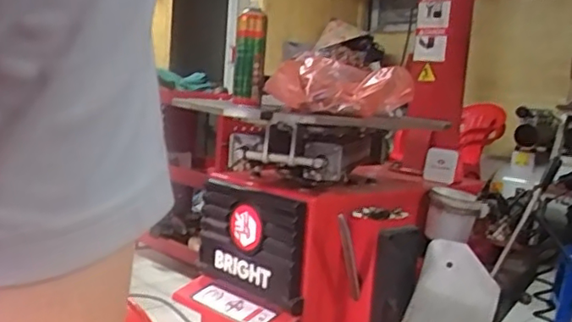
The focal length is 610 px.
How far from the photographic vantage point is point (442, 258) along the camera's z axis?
1218 millimetres

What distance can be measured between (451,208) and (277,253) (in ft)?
1.328

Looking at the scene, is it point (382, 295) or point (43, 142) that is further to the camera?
point (382, 295)

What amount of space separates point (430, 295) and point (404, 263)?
0.083 m

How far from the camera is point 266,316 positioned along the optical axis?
1.247 metres

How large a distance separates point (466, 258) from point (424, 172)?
0.353 m

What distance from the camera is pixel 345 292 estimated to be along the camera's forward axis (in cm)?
125.4

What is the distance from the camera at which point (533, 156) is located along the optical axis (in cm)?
240.5

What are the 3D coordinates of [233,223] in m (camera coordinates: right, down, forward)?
(-0.112, 0.134, 1.311)

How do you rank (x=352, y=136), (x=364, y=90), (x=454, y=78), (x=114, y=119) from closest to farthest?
(x=114, y=119)
(x=364, y=90)
(x=352, y=136)
(x=454, y=78)

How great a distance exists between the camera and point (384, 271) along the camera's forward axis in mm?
1197

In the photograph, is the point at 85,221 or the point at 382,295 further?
the point at 382,295

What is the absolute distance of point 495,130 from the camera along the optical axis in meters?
2.442

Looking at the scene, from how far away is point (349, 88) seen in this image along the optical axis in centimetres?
117.5

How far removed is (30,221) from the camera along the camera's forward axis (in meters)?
0.215

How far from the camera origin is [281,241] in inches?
47.75

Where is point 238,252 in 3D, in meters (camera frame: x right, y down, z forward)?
(-0.104, 0.201, 1.328)

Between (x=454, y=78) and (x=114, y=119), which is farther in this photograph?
(x=454, y=78)

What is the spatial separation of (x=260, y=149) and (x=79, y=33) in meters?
1.002

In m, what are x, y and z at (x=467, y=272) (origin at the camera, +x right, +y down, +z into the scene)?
(0.351, 0.215, 1.174)

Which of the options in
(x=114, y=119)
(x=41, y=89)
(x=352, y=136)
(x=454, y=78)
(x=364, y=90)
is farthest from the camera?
(x=454, y=78)

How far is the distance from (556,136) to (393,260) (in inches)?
53.50

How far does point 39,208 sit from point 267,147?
3.221 ft
